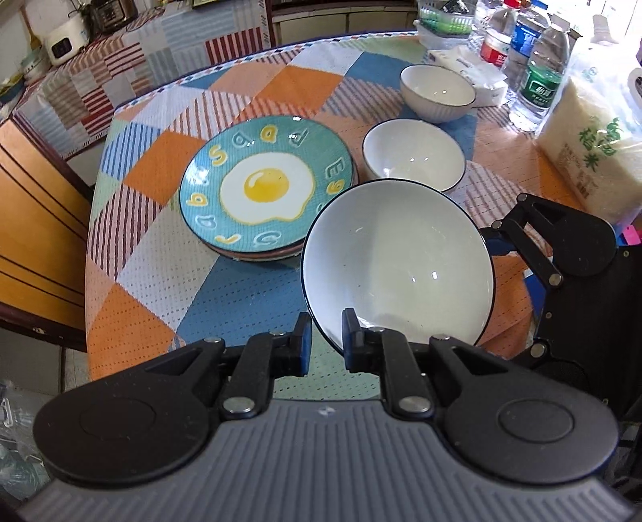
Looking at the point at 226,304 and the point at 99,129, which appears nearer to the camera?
the point at 226,304

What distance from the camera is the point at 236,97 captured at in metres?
0.47

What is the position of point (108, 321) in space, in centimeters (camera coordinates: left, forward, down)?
(26.4, 28.9, 9.0)

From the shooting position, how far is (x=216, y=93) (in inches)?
18.89

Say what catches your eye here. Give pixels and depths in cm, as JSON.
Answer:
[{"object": "big white bowl", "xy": [397, 264], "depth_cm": 18.9}, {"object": "egg plate", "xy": [264, 185], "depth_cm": 33.7}, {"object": "table", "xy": [257, 80], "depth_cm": 49.1}]

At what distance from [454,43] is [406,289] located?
588 millimetres

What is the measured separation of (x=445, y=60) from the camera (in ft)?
1.41

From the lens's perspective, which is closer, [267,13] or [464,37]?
[464,37]

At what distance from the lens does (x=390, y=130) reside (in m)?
0.34

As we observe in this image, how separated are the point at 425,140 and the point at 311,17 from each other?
116.3 centimetres

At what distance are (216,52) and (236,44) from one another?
9.4 centimetres

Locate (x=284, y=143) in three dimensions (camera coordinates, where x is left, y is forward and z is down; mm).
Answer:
(52, 367, -134)

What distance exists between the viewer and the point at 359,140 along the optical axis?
400mm

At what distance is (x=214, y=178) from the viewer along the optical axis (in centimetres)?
34.4

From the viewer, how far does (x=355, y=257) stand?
6.92 inches

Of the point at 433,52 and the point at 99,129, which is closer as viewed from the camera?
the point at 433,52

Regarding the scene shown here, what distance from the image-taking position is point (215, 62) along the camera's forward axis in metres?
1.09

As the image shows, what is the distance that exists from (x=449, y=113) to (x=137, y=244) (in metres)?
0.46
